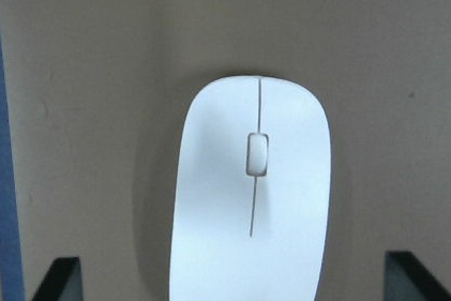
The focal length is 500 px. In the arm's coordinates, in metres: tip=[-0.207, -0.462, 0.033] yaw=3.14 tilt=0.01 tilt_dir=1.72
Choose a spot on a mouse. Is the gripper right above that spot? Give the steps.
Mouse: pixel (253, 171)
Going straight down, the gripper lands at: (224, 229)
Offset right in the picture ~ 0.011 m
Offset up in the picture ~ 0.022 m
Picture right, in the arm's axes = (cos(yaw), sin(yaw)) = (cos(3.14), sin(3.14)) = (-1.000, 0.002)
Picture up, in the arm's axes = (-sin(yaw), cos(yaw)) = (-0.002, -1.000)
Move = offset right * picture right + offset up * picture up = 0.011 * (-1.000, 0.002) + 0.022 * (-0.002, -1.000) = (-0.011, -0.022) m
Target = tip + move = (-0.207, -0.462) + (-0.011, -0.022) = (-0.218, -0.484) m
Distance to move = sqrt((-0.011)**2 + (-0.022)**2) = 0.025 m
Lined up (within 0.02 m)? 0.025 >= 0.02, so no
